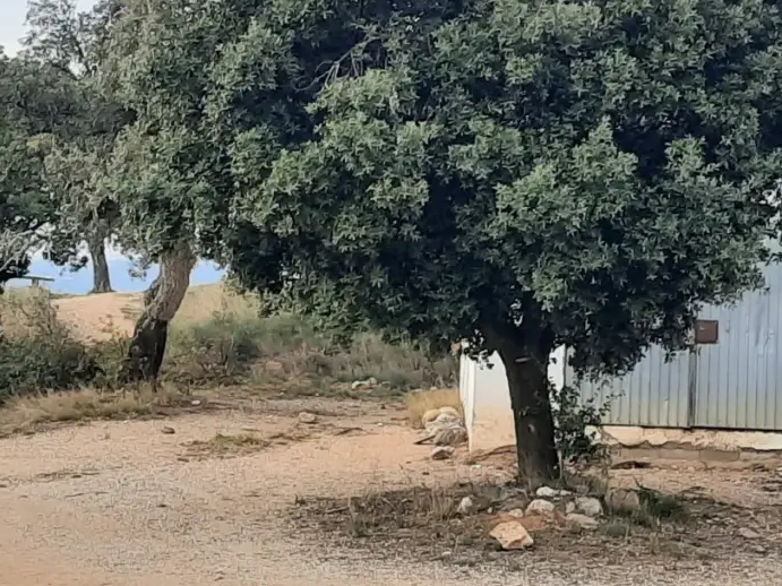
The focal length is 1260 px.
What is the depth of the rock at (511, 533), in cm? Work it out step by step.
Edge pixels: (489, 535), (531, 535)
Actual span ≈ 31.7 cm
Span in pixels = 531 - 489 = 42 px
Distance = focal length · actual span / span in pixels = 1260 · 31.7 / 42 = 951.0 cm
